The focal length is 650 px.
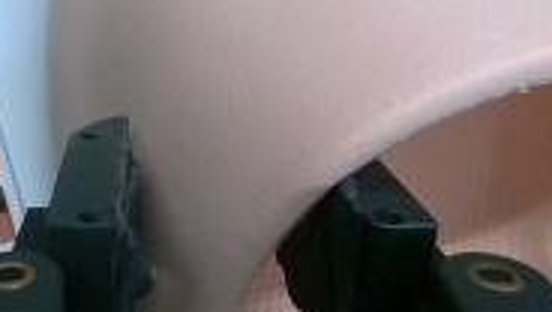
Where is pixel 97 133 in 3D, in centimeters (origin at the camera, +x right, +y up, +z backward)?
(-2.7, 0.3, -9.7)

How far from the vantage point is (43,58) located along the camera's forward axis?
0.494 ft

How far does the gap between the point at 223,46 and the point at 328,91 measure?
0.063 feet

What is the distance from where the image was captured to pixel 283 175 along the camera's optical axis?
0.087 metres

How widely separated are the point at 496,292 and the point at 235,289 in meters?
0.032

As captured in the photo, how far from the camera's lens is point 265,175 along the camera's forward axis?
0.089 metres

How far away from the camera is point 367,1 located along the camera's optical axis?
0.101 m

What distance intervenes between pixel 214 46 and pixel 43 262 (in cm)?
4.4

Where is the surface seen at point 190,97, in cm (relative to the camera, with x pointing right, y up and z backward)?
(-1.3, 0.9, -9.9)

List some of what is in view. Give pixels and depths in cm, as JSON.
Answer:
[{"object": "pink slipper", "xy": [409, 31], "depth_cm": 9.2}]

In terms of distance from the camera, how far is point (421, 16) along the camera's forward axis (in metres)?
0.098

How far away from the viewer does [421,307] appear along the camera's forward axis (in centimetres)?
8.4

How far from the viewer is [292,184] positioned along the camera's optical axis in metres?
0.087

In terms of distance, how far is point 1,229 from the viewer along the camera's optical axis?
0.134 meters
